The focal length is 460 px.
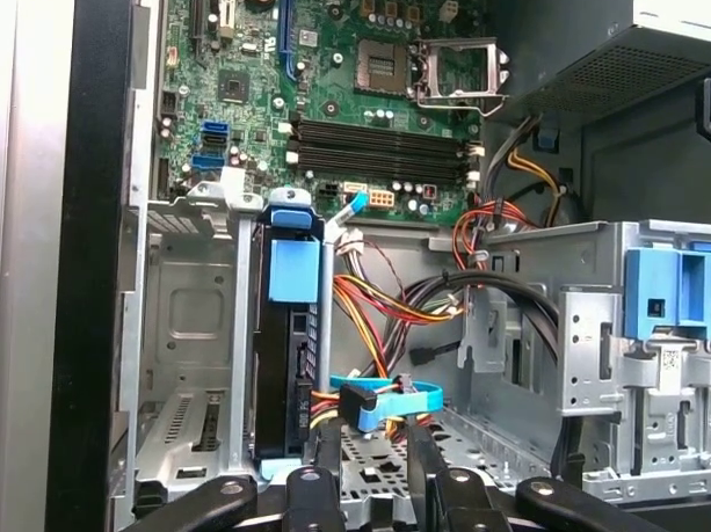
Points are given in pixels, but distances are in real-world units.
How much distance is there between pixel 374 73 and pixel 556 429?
0.28m

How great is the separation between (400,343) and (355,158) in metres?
0.14

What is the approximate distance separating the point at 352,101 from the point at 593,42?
0.536ft

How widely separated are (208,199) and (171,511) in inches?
5.18

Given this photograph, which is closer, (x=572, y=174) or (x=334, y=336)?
(x=334, y=336)

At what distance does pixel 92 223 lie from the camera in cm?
16.0

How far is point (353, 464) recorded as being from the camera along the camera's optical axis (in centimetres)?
25.2

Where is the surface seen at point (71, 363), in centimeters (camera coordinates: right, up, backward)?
(-9.9, -3.4, -15.7)

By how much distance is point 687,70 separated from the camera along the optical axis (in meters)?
0.29

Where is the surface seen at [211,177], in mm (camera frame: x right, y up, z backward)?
(-100, 61, -318)

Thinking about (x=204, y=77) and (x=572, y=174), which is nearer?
(x=204, y=77)

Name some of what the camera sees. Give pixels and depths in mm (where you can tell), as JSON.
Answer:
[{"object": "disk", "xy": [287, 376], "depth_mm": 198}, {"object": "blue flat cable", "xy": [391, 399]}, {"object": "blue latch", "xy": [294, 266], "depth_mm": 194}]

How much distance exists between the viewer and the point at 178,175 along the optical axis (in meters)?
0.31

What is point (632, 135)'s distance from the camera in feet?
1.17

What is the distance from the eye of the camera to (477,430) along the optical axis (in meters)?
0.30

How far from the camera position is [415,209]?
358 millimetres

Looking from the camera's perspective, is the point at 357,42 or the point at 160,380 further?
the point at 357,42

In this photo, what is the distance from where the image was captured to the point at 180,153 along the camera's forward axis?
12.40 inches
